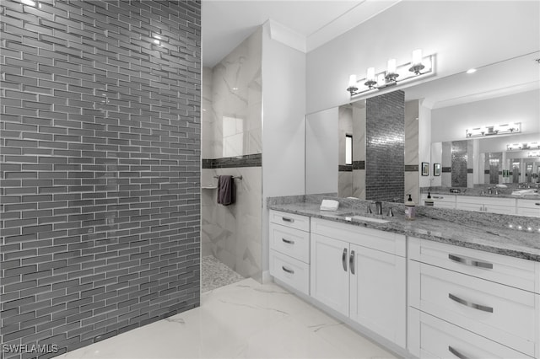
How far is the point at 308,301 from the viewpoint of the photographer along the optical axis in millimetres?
2412

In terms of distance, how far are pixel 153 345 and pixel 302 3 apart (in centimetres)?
309

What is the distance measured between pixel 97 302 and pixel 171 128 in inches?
56.1

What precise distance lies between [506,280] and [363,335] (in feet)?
3.46

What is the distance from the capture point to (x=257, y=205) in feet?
9.32

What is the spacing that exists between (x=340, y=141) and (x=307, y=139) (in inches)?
17.9

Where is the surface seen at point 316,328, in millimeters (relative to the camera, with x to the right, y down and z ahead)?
(366, 1164, 2018)

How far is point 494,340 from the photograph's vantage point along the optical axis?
1276 millimetres

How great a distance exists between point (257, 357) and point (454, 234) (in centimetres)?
145

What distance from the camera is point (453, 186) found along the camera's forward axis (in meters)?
1.98

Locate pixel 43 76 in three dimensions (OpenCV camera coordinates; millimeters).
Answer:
(-1458, -665, 1661)

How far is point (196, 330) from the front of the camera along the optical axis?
1.99 m

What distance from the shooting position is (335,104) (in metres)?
2.77

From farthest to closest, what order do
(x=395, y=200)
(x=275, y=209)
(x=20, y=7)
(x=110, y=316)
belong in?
(x=275, y=209) → (x=395, y=200) → (x=110, y=316) → (x=20, y=7)

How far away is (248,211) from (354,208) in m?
1.18

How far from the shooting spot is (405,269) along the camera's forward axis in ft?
5.33

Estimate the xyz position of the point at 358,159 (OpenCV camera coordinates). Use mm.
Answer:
(891, -200, 2607)

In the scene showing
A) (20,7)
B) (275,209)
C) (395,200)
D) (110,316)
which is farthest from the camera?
(275,209)

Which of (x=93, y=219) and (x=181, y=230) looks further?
(x=181, y=230)

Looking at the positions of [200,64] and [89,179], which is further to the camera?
[200,64]

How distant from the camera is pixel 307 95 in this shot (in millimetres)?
3084

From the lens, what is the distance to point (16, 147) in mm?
1590

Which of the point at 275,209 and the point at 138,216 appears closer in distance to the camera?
the point at 138,216
